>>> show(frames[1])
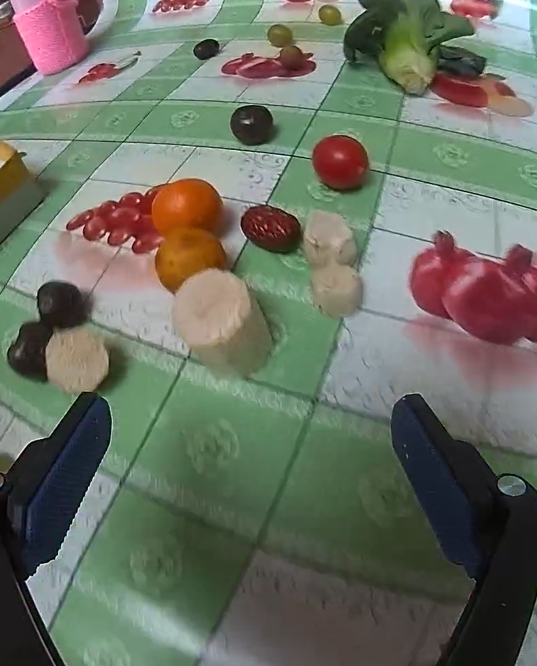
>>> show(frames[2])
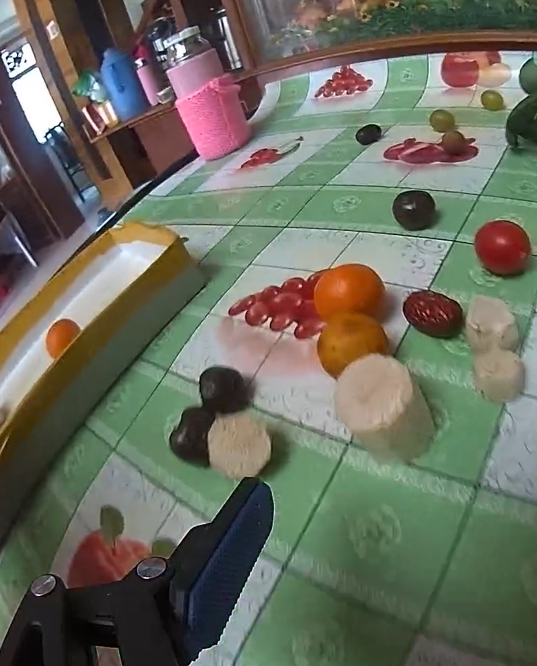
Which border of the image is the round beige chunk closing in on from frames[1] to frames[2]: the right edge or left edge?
right edge
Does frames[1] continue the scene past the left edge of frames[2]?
no
